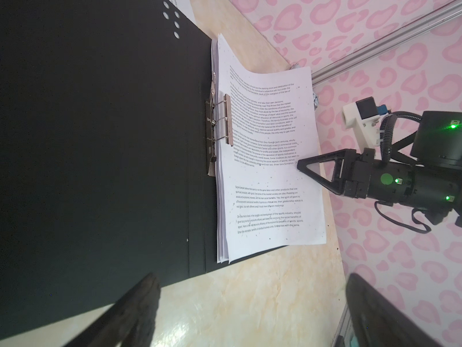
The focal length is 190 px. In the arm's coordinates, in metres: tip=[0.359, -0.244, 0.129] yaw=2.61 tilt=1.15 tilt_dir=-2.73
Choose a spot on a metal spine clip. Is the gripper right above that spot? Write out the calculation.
Metal spine clip: pixel (210, 105)
Where the gripper would land: (134, 273)
Gap right in the picture ≈ 0.057 m
Gap up in the picture ≈ 0.189 m
Picture right, in the arm's axes = (cos(yaw), sin(yaw)) = (cos(2.61), sin(2.61)) = (-0.862, 0.507)
Picture up, in the arm's axes = (-sin(yaw), cos(yaw)) = (-0.507, -0.862)
Move = gap right × picture right + gap up × picture up = 0.057 × (-0.862, 0.507) + 0.189 × (-0.507, -0.862) = (-0.145, -0.134) m
New position = tip + move = (0.359, -0.244) + (-0.145, -0.134) = (0.214, -0.378) m
Length of the move = √((-0.145)² + (-0.134)²) = 0.197 m
Lined up (within 0.02 m)? 0.197 ≥ 0.02, so no
